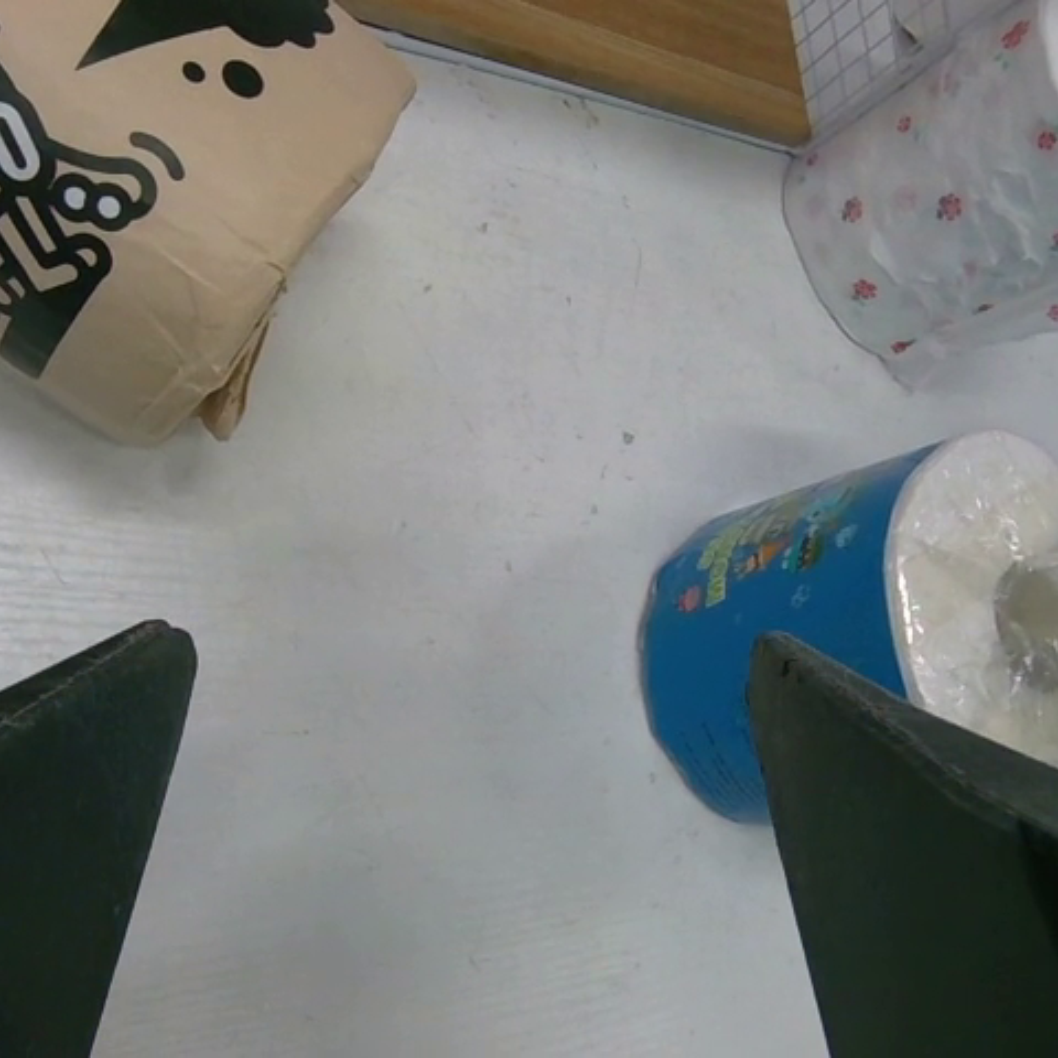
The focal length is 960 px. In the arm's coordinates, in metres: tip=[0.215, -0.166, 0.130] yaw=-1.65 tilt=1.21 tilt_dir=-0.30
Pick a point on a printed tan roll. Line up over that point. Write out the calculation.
Printed tan roll: pixel (78, 164)
Where the gripper would land: (243, 708)
Error right in the picture: about -0.063 m
Error up in the picture: about 0.082 m
Picture right, in the arm's axes = (cos(yaw), sin(yaw)) = (cos(-1.65), sin(-1.65)) = (-0.079, -0.997)
Picture up, in the arm's axes = (-sin(yaw), cos(yaw)) = (0.997, -0.079)
Move = error right * picture right + error up * picture up = -0.063 * (-0.079, -0.997) + 0.082 * (0.997, -0.079) = (0.087, 0.056) m
Goal = tip + move = (0.215, -0.166) + (0.087, 0.056) = (0.302, -0.110) m
Length of the move = sqrt(0.087^2 + 0.056^2) = 0.103 m
Lined up before moving (within 0.02 m)? 0.103 >= 0.02, so no
